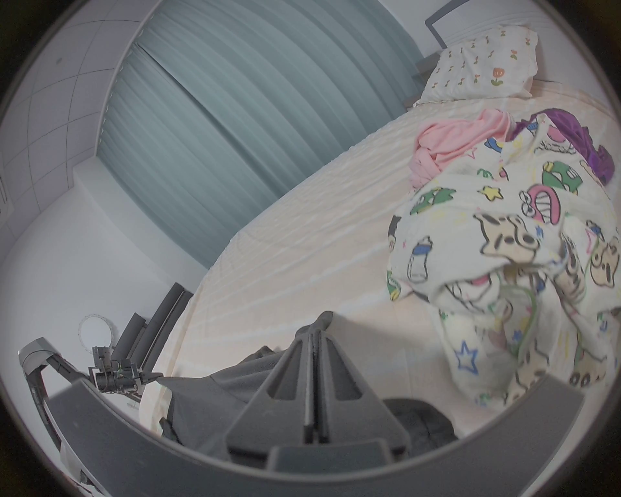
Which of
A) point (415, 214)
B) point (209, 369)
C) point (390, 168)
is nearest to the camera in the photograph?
point (415, 214)

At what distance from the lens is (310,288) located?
26.9cm

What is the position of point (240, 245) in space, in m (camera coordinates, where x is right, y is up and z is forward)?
(-0.394, 0.020, 0.909)

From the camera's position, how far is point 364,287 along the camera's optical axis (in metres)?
0.202

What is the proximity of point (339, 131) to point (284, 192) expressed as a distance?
680 millimetres

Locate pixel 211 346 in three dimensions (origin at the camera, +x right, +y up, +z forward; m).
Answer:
(-0.249, -0.245, 0.348)

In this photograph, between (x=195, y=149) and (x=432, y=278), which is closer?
(x=432, y=278)

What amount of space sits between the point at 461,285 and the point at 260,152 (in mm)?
1480

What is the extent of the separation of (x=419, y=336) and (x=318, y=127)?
1.352m

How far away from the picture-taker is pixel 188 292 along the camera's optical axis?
1.930 metres

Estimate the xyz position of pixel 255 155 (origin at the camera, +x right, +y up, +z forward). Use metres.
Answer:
(-0.451, 0.772, 1.237)

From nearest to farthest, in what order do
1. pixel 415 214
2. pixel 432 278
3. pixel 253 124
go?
pixel 432 278 < pixel 415 214 < pixel 253 124

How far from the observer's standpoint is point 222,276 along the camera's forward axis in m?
0.715

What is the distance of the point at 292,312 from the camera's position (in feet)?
0.848

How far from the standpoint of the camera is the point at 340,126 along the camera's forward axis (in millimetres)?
1042

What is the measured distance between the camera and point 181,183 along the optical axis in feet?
4.778

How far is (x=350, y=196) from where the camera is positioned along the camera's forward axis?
1.343ft

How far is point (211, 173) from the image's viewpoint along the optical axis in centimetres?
137.4

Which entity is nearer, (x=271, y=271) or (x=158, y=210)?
(x=271, y=271)

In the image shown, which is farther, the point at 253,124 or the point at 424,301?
the point at 253,124

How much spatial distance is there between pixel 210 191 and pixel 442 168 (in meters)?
1.846

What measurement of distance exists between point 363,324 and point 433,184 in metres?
0.170

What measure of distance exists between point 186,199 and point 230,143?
879 millimetres
